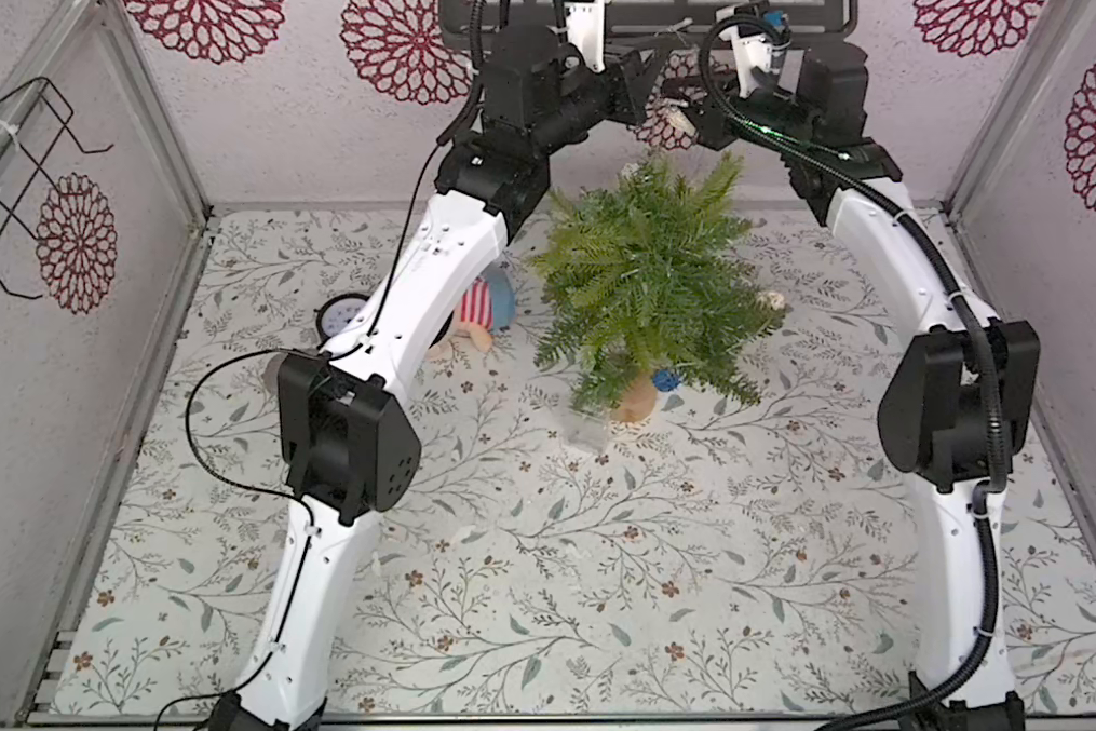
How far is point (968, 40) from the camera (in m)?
1.071
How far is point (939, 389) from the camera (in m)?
0.602
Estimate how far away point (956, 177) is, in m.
1.244
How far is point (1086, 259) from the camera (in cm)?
100.9
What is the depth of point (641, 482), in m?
0.955
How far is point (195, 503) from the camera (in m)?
0.932
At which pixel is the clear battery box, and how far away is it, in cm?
(574, 429), 96.2 cm
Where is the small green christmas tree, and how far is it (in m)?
(647, 278), 0.764 m
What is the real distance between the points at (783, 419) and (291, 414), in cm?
64.3
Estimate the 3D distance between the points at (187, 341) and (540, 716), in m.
0.665
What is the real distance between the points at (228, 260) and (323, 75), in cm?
31.0
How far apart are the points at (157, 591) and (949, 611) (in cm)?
78.4
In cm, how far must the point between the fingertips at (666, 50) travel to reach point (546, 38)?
18.7
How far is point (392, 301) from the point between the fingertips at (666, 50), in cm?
39.3
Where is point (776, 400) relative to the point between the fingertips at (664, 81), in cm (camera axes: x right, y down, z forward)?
16.2, 37.7, 12.1
